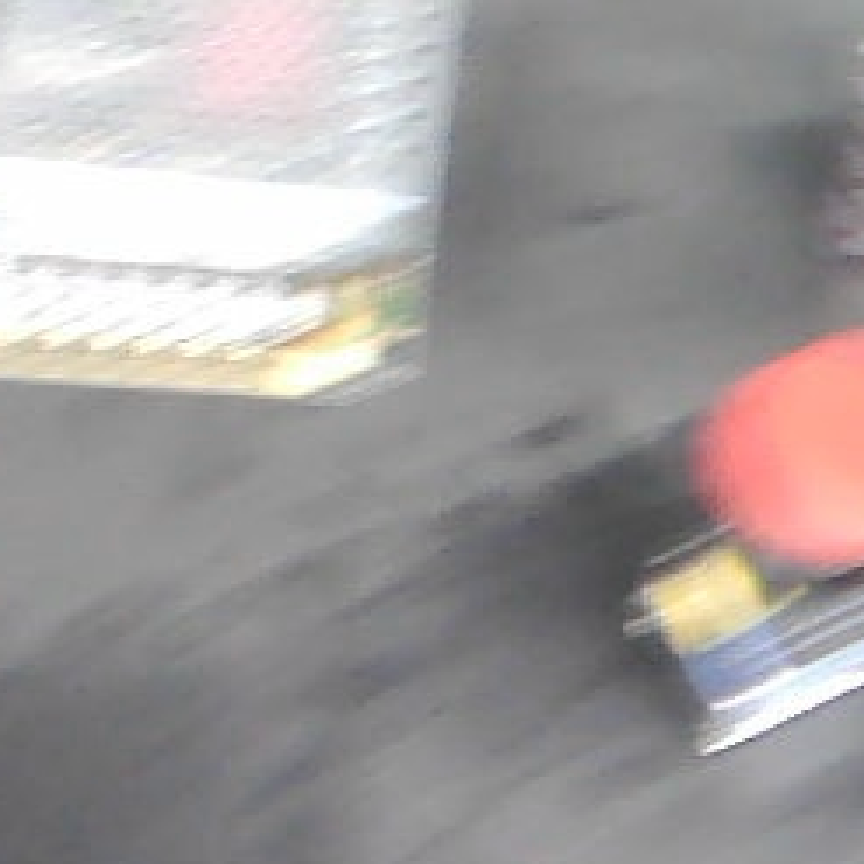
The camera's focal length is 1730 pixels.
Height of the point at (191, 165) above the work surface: 3.9 centimeters
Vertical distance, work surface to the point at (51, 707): 0.0 centimeters
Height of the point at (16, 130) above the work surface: 4.0 centimeters
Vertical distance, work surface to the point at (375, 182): 3.9 centimeters
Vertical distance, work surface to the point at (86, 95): 3.9 centimeters
